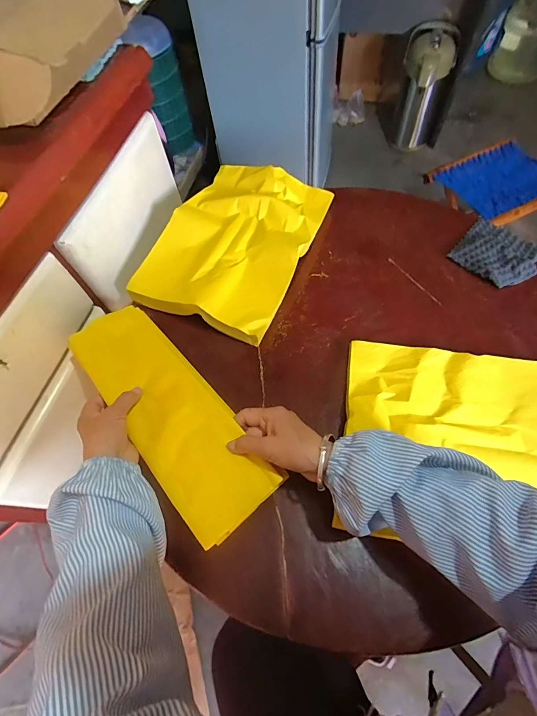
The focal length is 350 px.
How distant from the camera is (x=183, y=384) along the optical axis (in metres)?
0.474

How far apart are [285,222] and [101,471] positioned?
49.4 cm

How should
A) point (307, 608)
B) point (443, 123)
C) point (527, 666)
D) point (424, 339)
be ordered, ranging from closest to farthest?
point (527, 666)
point (307, 608)
point (424, 339)
point (443, 123)

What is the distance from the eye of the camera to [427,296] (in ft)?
1.921

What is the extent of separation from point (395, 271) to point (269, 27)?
0.871 meters

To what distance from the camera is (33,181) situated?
460mm

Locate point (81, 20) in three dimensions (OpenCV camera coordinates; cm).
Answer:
(-24.9, -44.8, 46.2)

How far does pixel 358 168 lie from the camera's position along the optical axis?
1.527m

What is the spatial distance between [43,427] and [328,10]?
3.965ft

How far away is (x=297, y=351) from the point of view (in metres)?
0.551

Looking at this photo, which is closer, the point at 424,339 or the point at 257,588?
the point at 257,588

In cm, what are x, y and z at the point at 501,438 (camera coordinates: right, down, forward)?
(30.9, 10.7, 46.1)

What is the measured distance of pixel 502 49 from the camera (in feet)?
6.373

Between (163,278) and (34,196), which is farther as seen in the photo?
(163,278)

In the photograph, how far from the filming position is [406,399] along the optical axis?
485mm

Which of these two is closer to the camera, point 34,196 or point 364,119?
point 34,196

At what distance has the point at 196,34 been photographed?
1008mm

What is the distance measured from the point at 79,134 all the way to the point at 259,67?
0.818m

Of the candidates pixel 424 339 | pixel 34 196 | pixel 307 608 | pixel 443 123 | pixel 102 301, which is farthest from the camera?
pixel 443 123

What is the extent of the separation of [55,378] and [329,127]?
4.549 ft

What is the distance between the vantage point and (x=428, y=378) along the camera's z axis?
501mm

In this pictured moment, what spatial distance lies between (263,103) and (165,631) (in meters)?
1.362

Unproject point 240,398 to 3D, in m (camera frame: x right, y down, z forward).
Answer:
(-0.044, 0.062, 0.533)
